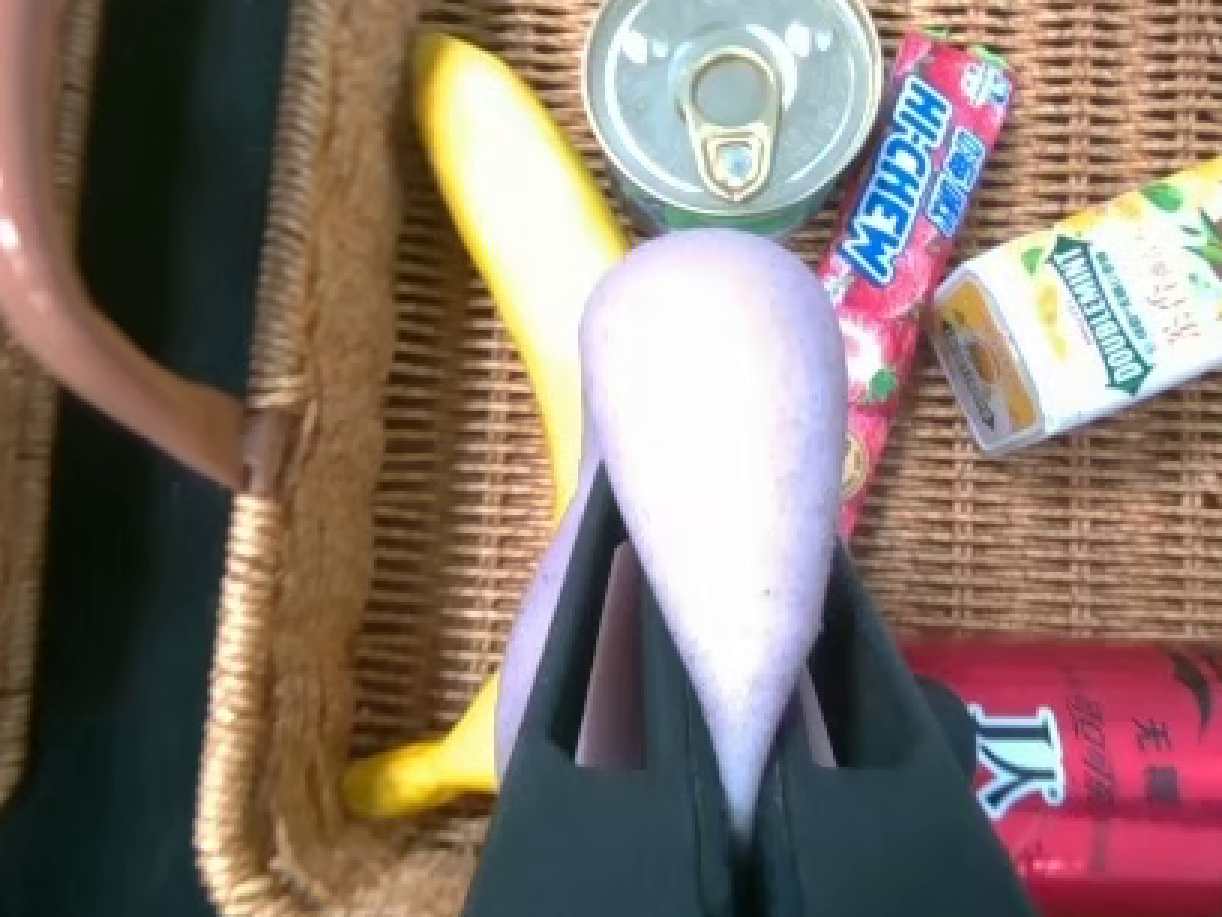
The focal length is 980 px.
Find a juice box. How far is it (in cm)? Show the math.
Pixel: (1154, 286)
Endpoints: (1112, 200), (1189, 379)
Size in pixels = √((1189 − 1112)² + (379 − 200)²) = 195 px
Physical size ≈ 4.2 cm
Distance = focal length × physical size ÷ size in pixels = 980 × 4.2 ÷ 195 = 21.1 cm
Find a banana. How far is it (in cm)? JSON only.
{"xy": [492, 226], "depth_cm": 20.6}
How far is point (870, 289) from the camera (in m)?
0.221
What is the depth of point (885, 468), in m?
0.243
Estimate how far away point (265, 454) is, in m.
0.176
